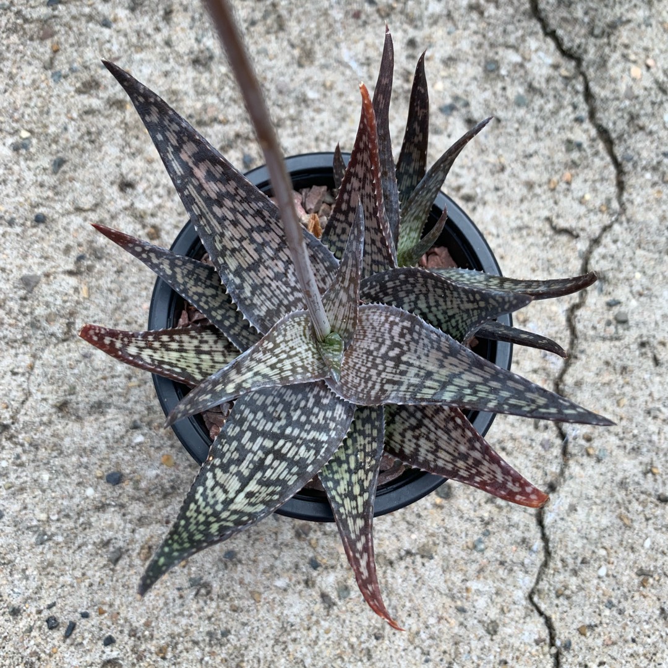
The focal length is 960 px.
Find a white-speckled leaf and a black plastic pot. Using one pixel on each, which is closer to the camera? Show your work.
White-speckled leaf: pixel (436, 372), depth ~ 25.9 cm
Black plastic pot: pixel (450, 239), depth ~ 34.3 cm
Depths: 25.9 < 34.3
Answer: white-speckled leaf
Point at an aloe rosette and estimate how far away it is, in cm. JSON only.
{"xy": [344, 367], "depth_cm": 27.3}
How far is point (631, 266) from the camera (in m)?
0.413
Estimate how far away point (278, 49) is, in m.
0.429
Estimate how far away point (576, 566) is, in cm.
38.4
